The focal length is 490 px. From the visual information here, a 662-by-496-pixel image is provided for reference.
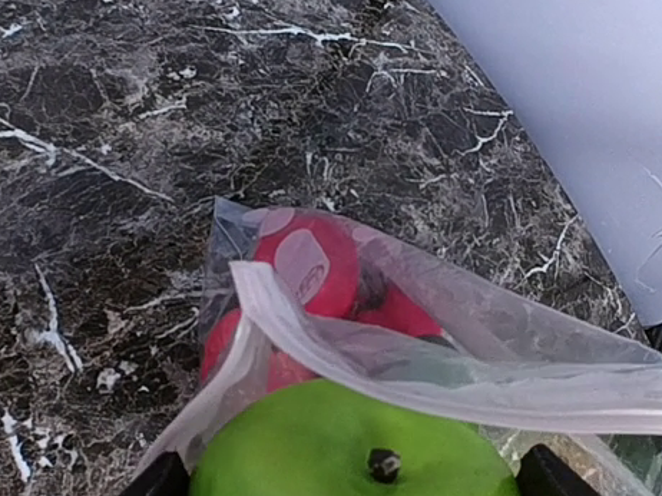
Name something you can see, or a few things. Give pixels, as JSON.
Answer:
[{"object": "pale pink zipper strip", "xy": [330, 337]}]

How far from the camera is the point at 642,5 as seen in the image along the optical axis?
1.701 feet

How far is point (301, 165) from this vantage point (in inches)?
16.04

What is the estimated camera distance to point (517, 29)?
66.8cm

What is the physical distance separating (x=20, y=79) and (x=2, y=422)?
241 mm

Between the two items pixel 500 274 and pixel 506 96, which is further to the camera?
pixel 506 96

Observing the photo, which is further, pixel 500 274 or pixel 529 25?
pixel 529 25

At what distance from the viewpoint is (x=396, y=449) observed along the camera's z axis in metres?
0.08

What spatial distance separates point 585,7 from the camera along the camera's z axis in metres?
0.58

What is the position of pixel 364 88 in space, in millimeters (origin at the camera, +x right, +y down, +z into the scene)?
(35, -167, 495)

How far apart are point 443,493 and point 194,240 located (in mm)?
281

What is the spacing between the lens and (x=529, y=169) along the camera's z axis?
60.5 cm

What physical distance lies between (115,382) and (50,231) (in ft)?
0.34

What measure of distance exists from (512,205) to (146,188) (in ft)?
1.33

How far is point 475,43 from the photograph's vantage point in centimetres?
73.0

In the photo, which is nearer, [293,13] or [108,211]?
[108,211]

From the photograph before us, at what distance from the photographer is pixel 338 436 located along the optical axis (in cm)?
8.5

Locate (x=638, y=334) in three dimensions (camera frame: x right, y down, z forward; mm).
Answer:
(430, 128, 593)
